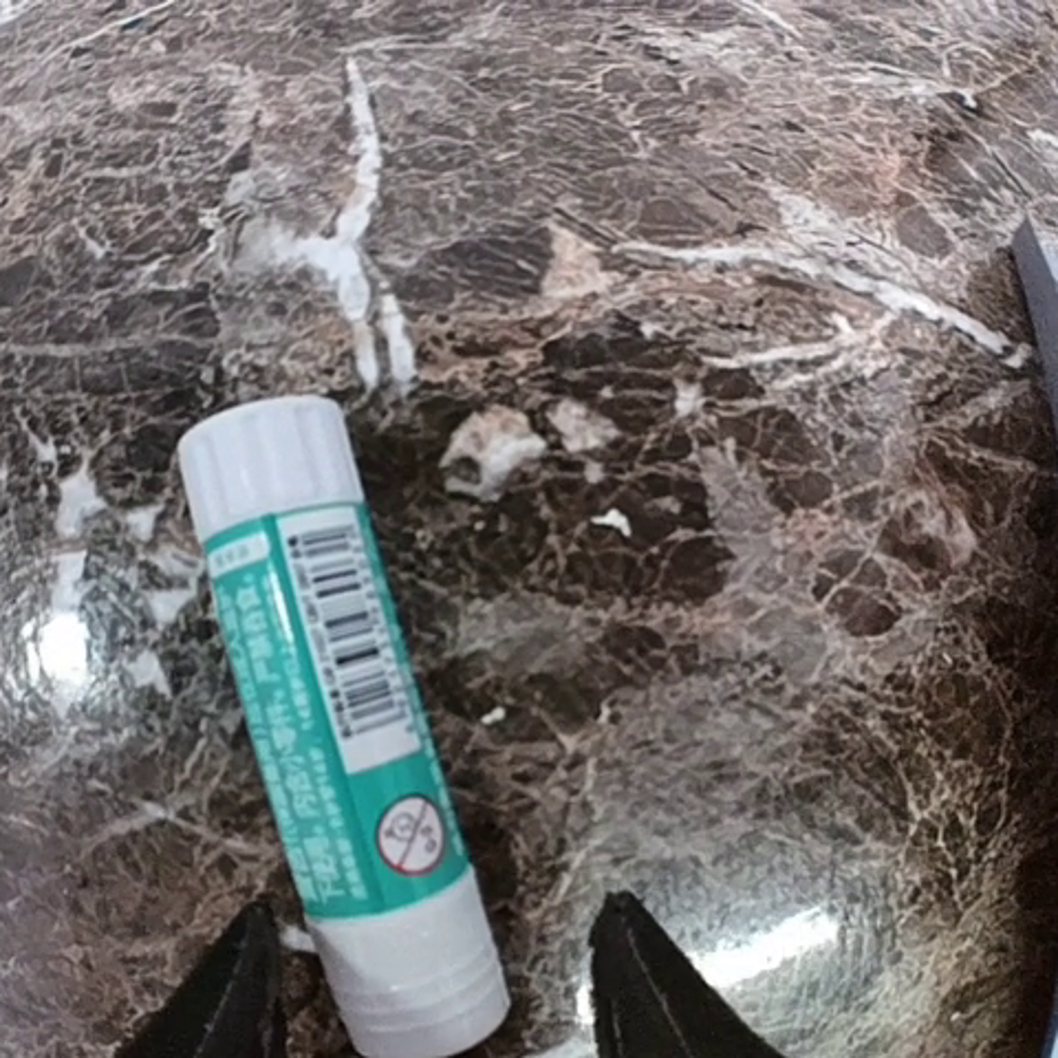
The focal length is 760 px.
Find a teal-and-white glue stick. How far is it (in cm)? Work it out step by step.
Position in the image: (320, 666)
Endpoints: (256, 756), (421, 708)
Apparent size = √((421 − 256)² + (756 − 708)²) = 172 px
Actual size ≈ 2.2 cm
Depth = focal length × actual size ÷ apparent size = 760 × 2.2 ÷ 172 = 9.7 cm
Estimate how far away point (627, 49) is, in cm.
13.3
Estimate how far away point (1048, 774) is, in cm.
11.5
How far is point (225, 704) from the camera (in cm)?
11.0
